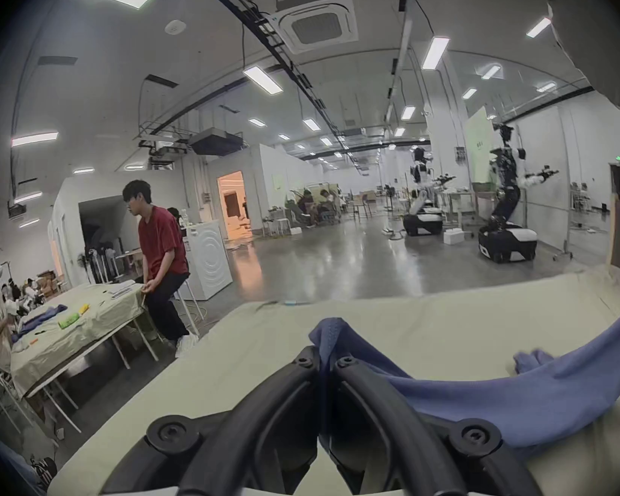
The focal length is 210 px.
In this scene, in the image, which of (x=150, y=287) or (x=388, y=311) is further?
(x=150, y=287)

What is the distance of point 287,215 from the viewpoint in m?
6.715

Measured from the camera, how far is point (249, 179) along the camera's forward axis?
6894 millimetres

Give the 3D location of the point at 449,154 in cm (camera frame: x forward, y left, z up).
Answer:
(453.6, -366.0, 254.2)

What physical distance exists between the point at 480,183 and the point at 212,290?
411.1 centimetres

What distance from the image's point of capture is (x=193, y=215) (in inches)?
269.18

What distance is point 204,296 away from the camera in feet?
7.120

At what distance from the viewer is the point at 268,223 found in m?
6.627

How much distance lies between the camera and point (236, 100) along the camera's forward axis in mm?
6164

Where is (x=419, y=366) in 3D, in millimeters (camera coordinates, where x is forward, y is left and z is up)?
(385, -240, -264)

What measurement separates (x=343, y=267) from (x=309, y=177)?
19.099ft

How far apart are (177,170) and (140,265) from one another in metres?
5.338

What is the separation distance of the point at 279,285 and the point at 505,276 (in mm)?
2423

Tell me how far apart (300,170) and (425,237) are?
568.1 cm

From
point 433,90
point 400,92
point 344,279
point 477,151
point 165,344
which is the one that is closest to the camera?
point 165,344

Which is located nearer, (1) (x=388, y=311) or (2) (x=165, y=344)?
(1) (x=388, y=311)

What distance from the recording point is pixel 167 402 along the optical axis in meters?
0.362

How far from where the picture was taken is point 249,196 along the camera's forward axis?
706.0 centimetres

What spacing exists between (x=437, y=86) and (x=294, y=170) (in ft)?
18.603

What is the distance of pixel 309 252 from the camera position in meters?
3.758

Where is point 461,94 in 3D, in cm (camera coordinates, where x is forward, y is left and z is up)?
(384.4, -402.1, 429.7)

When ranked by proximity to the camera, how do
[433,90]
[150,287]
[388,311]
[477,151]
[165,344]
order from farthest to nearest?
[433,90]
[477,151]
[165,344]
[150,287]
[388,311]

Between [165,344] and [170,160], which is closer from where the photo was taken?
[165,344]
